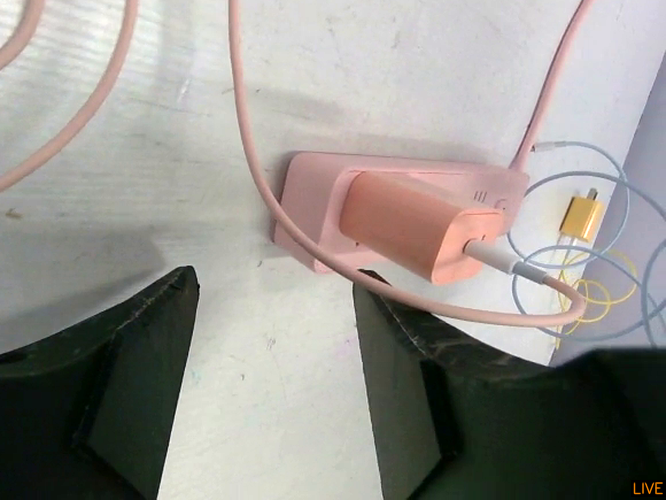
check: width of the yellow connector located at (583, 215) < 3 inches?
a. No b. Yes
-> b.
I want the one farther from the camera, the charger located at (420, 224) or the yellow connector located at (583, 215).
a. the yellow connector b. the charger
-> a.
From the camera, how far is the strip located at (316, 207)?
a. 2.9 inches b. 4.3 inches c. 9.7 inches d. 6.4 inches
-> d.
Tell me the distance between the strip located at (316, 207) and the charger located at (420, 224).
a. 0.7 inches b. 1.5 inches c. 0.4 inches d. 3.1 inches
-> b.
